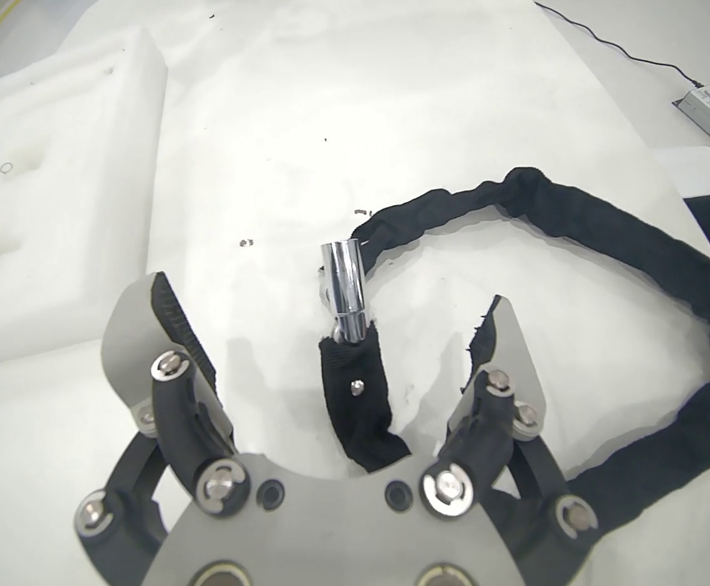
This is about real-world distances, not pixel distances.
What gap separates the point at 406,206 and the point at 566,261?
0.096 m

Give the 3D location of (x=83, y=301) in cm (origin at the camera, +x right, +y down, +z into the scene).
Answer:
(-14.3, 0.5, 14.5)

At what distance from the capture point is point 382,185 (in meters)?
0.204

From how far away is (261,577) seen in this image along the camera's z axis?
4.8cm

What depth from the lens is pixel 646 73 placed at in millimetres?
1130

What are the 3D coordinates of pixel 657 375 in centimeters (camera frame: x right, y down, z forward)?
(14.8, 4.0, 14.4)

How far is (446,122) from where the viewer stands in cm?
22.6

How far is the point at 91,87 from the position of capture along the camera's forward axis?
239mm

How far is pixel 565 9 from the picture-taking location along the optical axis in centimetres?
131.9

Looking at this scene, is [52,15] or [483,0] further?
[52,15]

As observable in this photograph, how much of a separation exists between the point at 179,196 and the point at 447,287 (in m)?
0.203

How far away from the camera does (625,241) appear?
15.6 cm

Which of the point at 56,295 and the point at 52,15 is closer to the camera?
the point at 56,295

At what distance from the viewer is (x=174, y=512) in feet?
0.437

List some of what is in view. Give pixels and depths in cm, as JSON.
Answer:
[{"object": "chrome lock", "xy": [344, 289], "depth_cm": 13.4}]

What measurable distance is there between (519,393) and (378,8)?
0.400m

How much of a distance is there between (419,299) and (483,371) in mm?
83

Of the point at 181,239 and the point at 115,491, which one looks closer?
the point at 115,491
